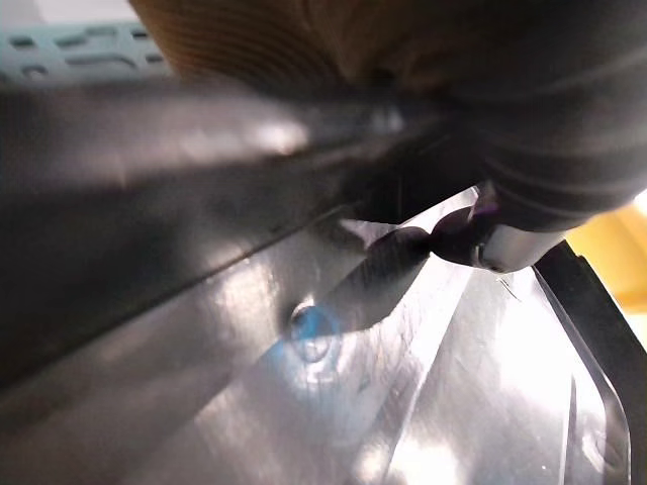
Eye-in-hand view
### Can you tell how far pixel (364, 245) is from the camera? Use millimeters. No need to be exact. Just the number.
86

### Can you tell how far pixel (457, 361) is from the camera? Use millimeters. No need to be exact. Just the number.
112

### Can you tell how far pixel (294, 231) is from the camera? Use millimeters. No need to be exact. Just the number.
72

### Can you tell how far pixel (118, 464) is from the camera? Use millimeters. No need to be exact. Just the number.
52

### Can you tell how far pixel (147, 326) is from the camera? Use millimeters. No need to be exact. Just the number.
54

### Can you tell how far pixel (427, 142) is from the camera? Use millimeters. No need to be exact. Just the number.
59

